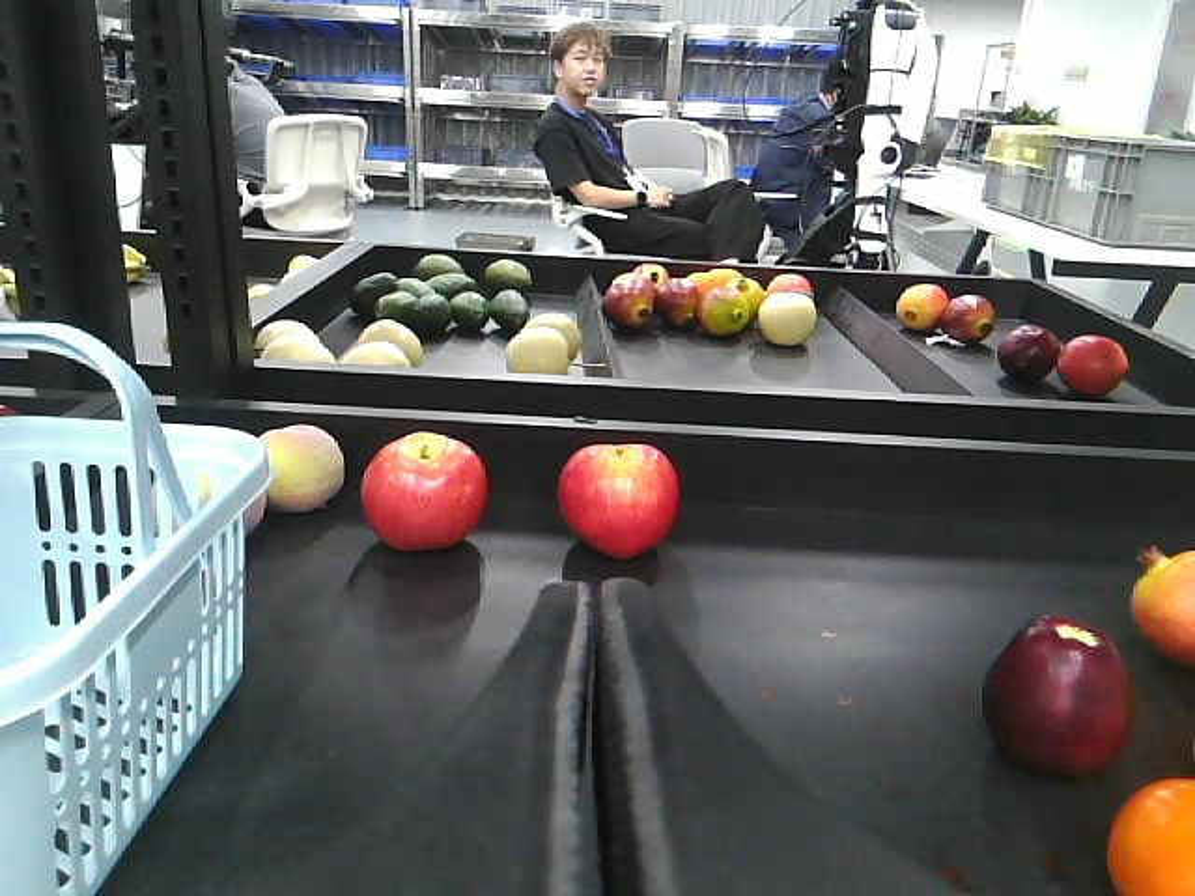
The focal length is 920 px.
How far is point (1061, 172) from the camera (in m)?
2.222
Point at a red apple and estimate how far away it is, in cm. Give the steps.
Location: (617, 490)
Endpoints: (559, 502), (678, 502)
Size in pixels = 678 - 559 = 119 px
Actual size: about 9.5 cm
Depth = focal length * actual size / size in pixels = 920 * 9.5 / 119 = 73.4 cm
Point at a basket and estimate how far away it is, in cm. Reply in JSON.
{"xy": [122, 546], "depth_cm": 57.4}
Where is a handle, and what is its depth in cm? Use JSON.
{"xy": [60, 340], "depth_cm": 39.0}
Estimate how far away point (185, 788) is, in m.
0.486
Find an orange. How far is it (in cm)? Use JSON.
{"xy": [1151, 840], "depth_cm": 41.6}
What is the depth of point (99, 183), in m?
0.853
